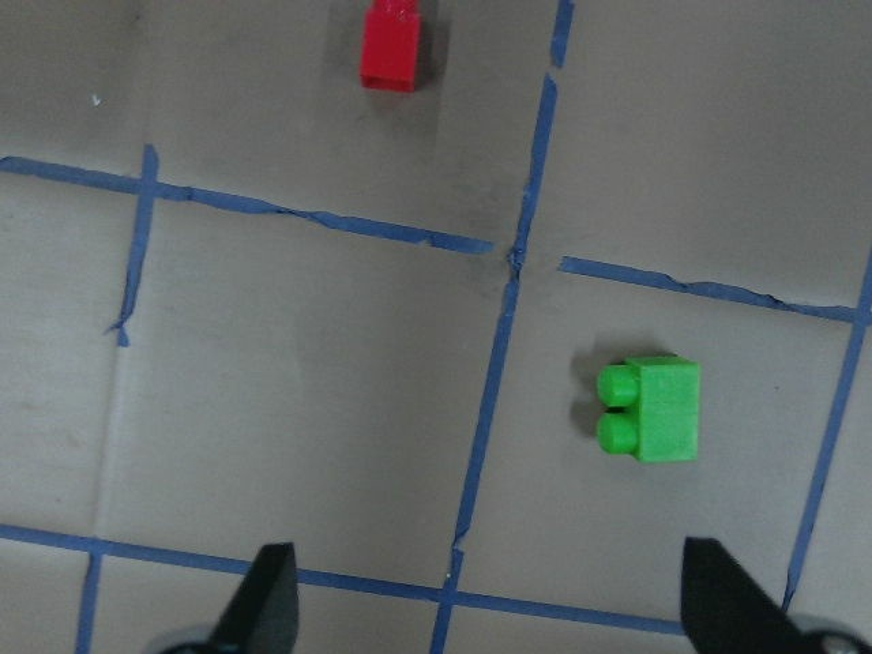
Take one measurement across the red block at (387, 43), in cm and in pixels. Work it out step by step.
True span ≈ 3.0 cm
Edges: (364, 41), (417, 47)
Span in pixels = √((417 − 364)² + (47 − 41)²) = 53 px
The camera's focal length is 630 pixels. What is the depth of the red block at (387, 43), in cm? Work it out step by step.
Distance from the camera = focal length × true span / span in pixels = 630 × 3.0 / 53 = 35.7 cm
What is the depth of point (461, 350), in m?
0.418
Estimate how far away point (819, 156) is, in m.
0.412
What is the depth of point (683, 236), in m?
0.415
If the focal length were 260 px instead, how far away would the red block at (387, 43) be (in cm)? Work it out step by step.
Distance from the camera = focal length × true span / span in pixels = 260 × 3.0 / 53 = 14.7 cm
